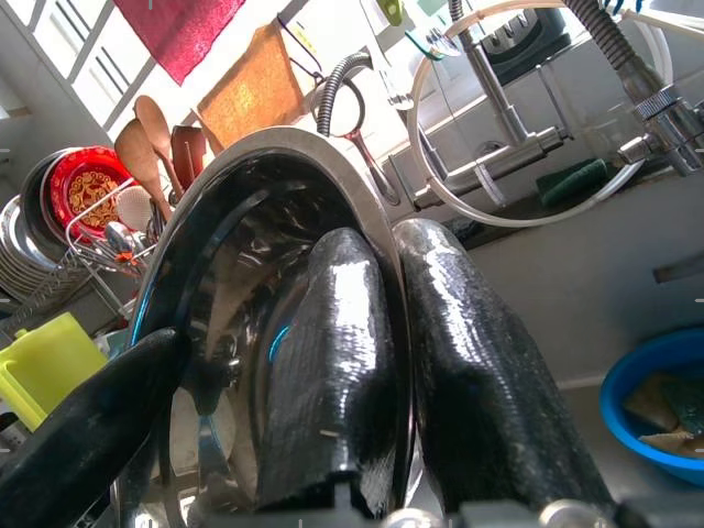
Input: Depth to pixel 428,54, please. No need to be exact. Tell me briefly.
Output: Pixel 428,54 sits 43 cm from the camera.
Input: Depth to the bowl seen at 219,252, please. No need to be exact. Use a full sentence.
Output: In this image, the depth of the bowl seen at 219,252 is roughly 17 cm.
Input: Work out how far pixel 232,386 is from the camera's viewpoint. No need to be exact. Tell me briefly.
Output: The camera sees pixel 232,386 at a depth of 17 cm.
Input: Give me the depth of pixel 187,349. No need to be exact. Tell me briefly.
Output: The camera's distance to pixel 187,349 comes out to 16 cm.
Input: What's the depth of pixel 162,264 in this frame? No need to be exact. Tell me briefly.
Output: Pixel 162,264 is at a depth of 17 cm.
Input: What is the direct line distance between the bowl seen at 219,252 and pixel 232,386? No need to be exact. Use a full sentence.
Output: Taking depth into account, the bowl seen at 219,252 and pixel 232,386 are 5 cm apart.
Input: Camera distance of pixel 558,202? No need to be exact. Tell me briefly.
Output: Looking through the camera, pixel 558,202 is about 44 cm away.
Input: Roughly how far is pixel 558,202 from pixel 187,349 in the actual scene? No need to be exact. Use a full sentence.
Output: Measured in 3D, the distance from pixel 558,202 to pixel 187,349 is 40 cm.
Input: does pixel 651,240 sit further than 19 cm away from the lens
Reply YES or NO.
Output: YES.
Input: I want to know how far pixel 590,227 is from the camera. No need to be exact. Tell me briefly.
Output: Pixel 590,227 has a depth from the camera of 44 cm.
